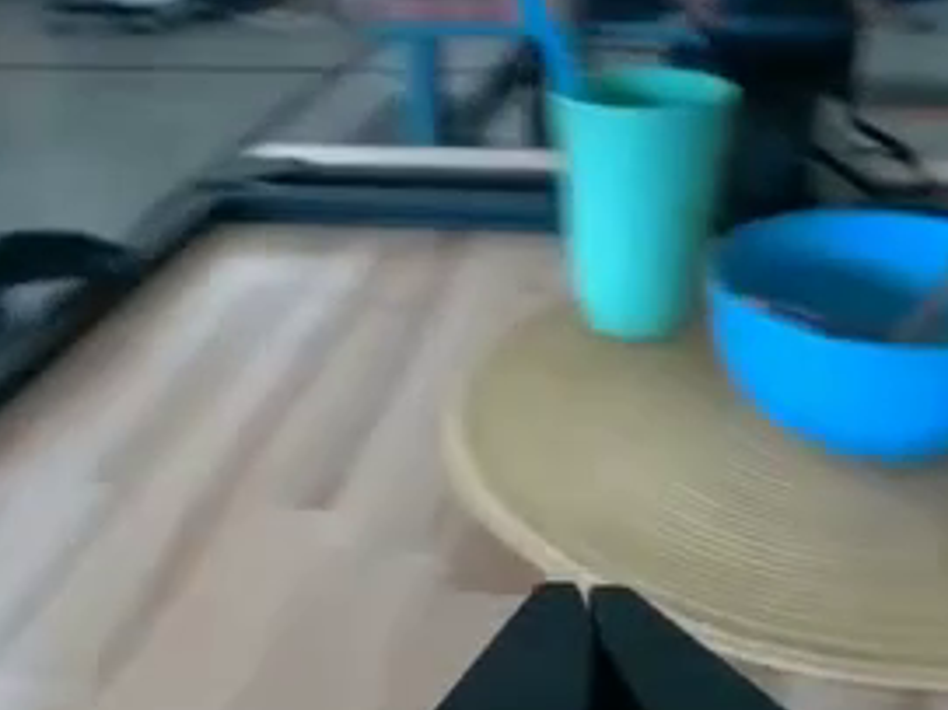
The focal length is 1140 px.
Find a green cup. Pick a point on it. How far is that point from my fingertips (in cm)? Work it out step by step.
Where the fingertips would meet: at (603, 652), depth ≈ 11.0 cm
Green cup: at (641, 131), depth ≈ 52.7 cm
Ahead = object depth − fingertip depth = 52.7 − 11.0 = 41.7 cm
Right of the fingertips ≈ 5.7 cm
Down from the fingertips ≈ -17.0 cm
Total distance = √(ahead² + right² + down²) = √(41.7² + 5.7² + (-17.0)²) = 45.4 cm
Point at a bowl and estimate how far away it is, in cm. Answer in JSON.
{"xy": [897, 403], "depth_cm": 44.3}
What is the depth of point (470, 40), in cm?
189.9
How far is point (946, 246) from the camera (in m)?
0.528
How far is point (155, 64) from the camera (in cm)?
516.7
